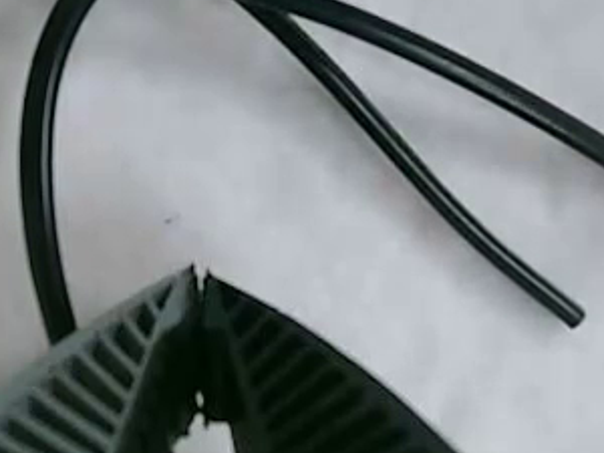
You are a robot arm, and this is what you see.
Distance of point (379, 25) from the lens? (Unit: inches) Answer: 5.4 inches
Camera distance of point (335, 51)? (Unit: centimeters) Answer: 14.7 centimeters
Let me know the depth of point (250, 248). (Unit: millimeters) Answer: 144 millimeters
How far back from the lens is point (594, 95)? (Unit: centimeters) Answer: 14.7 centimeters
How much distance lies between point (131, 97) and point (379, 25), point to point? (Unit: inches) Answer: 1.6 inches
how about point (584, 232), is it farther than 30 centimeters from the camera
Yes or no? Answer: No
